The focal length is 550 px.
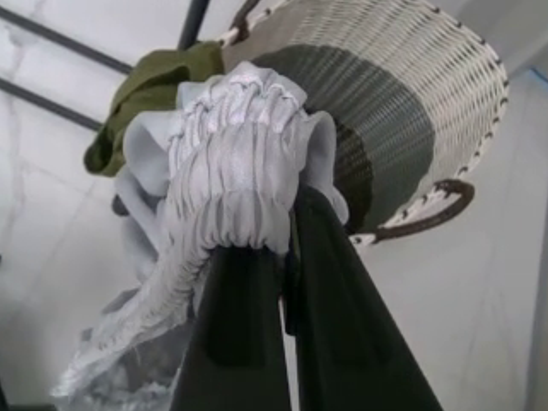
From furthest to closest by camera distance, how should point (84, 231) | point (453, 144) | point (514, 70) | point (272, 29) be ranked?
point (514, 70)
point (84, 231)
point (453, 144)
point (272, 29)

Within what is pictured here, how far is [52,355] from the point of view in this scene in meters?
0.900

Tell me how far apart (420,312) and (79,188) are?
0.723 m

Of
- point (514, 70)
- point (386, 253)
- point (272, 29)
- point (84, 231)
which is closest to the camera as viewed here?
point (272, 29)

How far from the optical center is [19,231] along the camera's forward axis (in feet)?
3.105

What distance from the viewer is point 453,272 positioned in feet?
3.984

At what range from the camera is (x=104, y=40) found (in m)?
1.123

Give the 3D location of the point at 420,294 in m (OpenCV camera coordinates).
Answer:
(0.300, 0.184, 1.171)

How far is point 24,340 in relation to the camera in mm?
894

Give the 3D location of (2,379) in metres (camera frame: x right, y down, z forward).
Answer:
(-0.445, 0.286, 0.867)

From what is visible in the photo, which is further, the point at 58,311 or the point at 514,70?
the point at 514,70

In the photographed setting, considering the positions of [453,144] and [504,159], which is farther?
[504,159]

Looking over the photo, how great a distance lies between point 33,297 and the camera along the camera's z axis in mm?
920

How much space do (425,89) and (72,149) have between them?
0.638 metres

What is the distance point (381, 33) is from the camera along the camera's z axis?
0.844m

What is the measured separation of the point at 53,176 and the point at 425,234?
77.5 centimetres

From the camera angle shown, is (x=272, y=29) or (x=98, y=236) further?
(x=98, y=236)

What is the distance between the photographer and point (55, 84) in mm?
1057

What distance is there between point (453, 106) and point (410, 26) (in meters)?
0.144

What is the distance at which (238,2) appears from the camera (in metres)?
1.255

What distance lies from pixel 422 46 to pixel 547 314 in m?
0.707

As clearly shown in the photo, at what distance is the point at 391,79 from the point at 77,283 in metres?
0.637

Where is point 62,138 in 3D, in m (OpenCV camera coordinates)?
(-0.403, -0.126, 1.024)
